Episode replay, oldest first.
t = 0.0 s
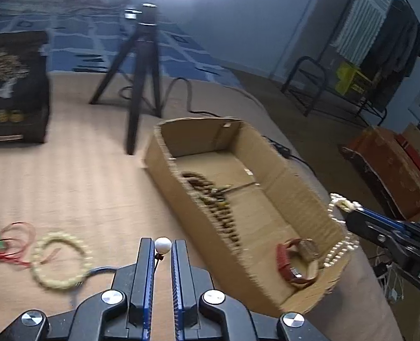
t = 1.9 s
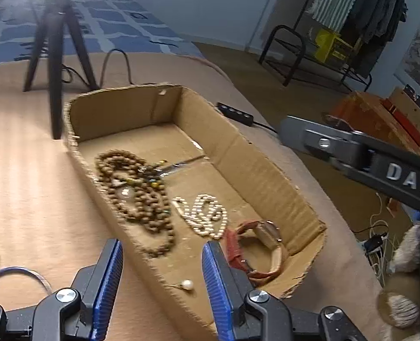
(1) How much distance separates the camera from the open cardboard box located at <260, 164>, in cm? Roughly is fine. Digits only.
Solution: 29
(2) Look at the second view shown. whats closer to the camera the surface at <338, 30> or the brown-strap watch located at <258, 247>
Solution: brown-strap watch located at <258, 247>
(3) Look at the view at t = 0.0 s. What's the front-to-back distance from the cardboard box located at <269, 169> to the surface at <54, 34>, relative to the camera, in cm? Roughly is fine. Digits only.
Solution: 20
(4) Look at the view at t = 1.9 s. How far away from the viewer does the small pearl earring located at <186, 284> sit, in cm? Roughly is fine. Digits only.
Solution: 20
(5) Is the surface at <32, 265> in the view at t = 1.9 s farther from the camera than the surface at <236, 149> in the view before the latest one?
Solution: no
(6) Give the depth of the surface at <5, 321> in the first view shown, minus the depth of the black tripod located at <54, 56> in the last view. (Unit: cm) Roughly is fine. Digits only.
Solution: -10
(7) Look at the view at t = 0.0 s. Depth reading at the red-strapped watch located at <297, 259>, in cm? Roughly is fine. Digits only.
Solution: 31
